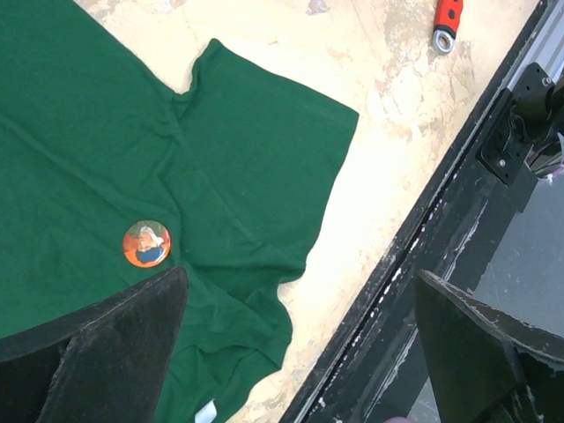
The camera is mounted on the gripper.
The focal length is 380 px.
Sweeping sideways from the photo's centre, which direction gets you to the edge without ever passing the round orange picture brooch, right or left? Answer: Right.
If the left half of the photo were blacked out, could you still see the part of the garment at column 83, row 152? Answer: No.
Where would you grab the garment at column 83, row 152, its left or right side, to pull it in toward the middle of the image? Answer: Right.
